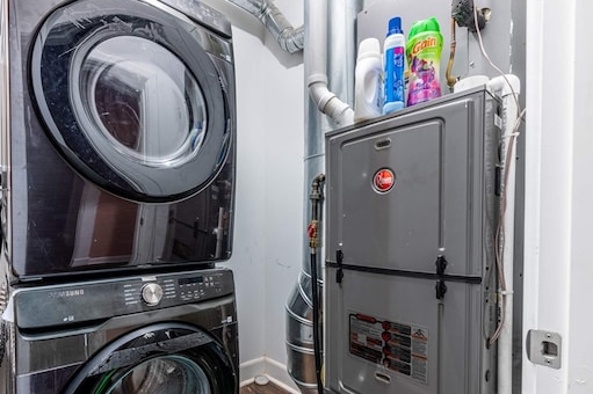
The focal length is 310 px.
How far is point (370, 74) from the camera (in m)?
1.038
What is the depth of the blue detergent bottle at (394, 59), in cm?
99.9
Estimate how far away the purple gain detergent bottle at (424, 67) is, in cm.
95.2
